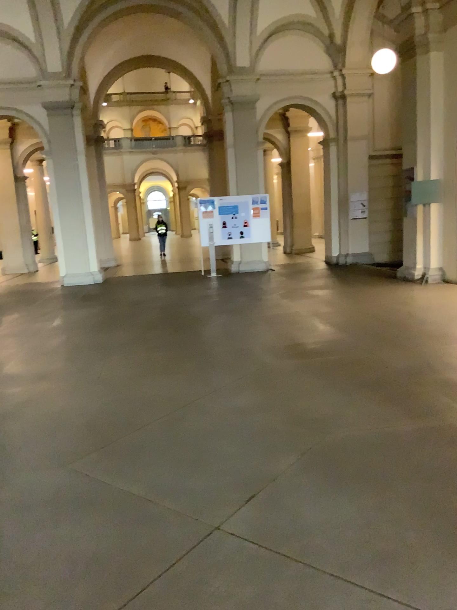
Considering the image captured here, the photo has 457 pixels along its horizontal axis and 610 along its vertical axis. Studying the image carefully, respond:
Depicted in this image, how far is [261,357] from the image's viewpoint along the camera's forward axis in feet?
16.0

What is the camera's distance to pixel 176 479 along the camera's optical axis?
2.75 metres

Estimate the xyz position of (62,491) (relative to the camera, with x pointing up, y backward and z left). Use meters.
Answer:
(-1.03, -2.70, 0.88)

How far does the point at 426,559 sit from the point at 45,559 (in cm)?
157

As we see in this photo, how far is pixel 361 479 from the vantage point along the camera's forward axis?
2.64 meters

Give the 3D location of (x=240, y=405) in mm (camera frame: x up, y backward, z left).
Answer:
(-799, -3785, -97)

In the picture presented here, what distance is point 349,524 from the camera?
2264mm

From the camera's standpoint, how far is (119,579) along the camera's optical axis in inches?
78.8

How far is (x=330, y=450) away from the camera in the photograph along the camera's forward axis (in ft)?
9.77

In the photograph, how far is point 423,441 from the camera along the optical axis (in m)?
3.03

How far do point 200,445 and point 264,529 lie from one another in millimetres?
949

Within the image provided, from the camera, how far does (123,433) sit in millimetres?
3375

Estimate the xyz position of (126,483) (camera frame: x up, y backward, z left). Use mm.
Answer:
(-1001, -2732, 548)

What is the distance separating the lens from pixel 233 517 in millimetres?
2377

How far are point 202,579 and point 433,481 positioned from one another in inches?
51.3

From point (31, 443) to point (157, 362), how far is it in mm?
1689
